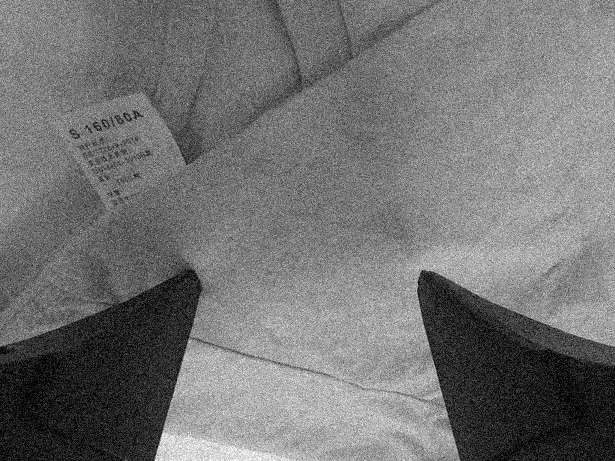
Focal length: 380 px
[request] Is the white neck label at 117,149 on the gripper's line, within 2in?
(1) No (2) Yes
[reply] (1) No
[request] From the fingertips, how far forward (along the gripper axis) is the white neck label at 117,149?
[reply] 0.4in
